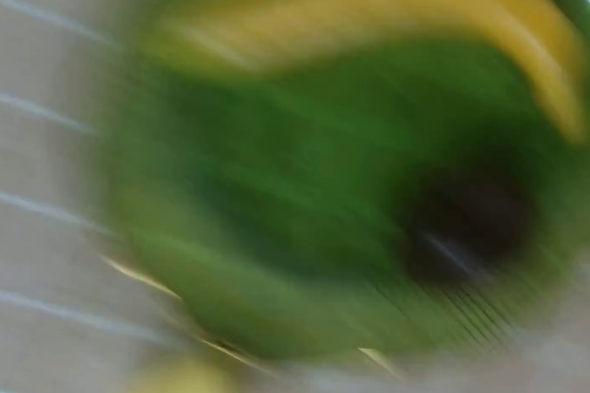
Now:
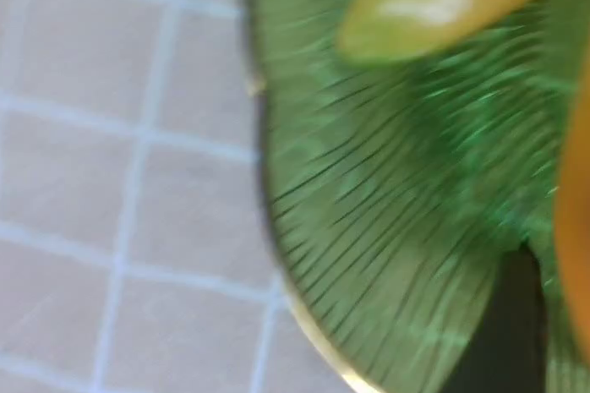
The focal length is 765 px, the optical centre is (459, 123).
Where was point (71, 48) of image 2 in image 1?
out of view
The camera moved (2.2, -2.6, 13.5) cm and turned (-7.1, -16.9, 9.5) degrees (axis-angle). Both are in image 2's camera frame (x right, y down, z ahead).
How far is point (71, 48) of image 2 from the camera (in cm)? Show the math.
In image 1: out of view, so can't triangulate
Estimated depth ≈ 24.6 cm
